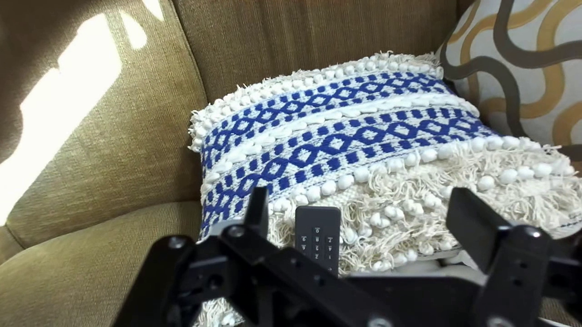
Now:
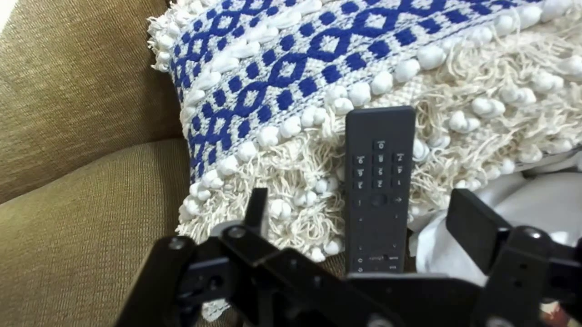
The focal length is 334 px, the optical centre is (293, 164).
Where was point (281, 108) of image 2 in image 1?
hidden
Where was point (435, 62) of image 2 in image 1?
[364, 179]
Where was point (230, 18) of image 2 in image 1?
[247, 123]
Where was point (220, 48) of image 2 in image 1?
[236, 144]
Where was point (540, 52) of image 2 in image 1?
[431, 180]
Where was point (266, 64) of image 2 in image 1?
[262, 162]
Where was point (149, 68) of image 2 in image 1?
[186, 147]
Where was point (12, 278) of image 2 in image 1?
[53, 299]
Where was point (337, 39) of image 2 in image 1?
[309, 152]
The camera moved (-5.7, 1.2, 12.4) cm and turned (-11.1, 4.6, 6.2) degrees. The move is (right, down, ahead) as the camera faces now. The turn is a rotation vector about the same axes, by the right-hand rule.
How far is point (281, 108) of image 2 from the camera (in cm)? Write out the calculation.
Same point in image 1: hidden, so can't triangulate
Depth by eye ~ 27.6 cm
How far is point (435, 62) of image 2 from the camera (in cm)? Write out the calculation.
Same point in image 1: (364, 179)
Lens distortion: small
Without the rotation = (364, 179) rotated by (11.1, -4.6, -6.2) degrees = (335, 108)
Parallax in x = 335 - 435 = -100 px
Pixels from centre = 335 - 293 = 42 px
Depth = (focal length * move right - pixels from centre * move ahead) / parallax = (334 * (-5.7) - 42 * 12.4) / (-100) = (-1903.8 - 520.8) / (-100) = -2424.6 / (-100) = 24.2 cm
